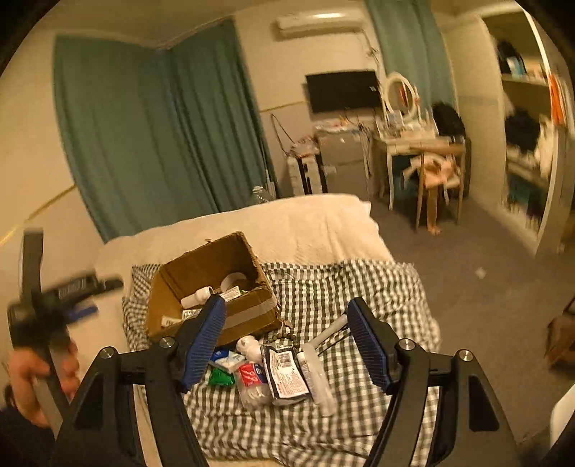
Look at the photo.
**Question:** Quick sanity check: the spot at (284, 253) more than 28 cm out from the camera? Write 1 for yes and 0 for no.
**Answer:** 1

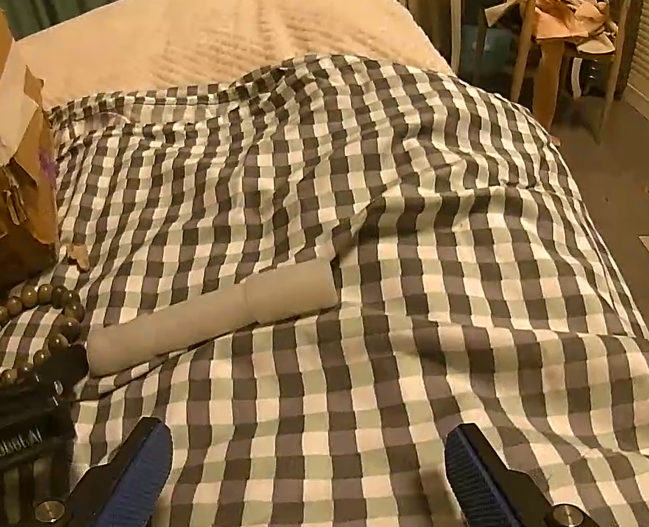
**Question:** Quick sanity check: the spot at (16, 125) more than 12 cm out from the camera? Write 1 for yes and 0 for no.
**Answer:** 1

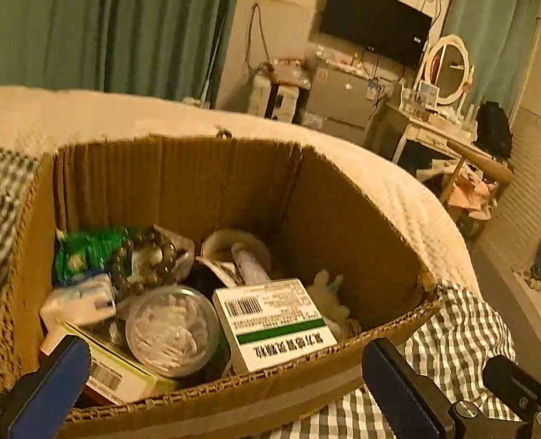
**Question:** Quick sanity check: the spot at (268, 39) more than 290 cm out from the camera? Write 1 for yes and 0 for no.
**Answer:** 0

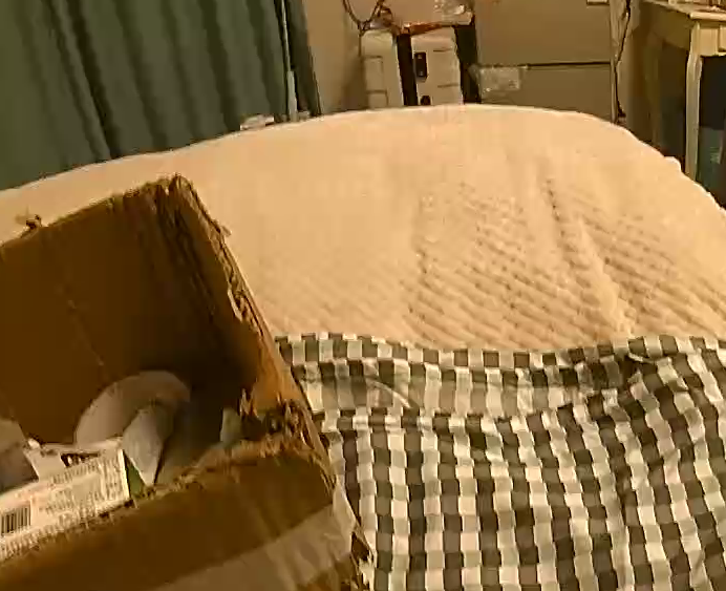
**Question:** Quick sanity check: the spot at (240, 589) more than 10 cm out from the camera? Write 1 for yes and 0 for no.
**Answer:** 1

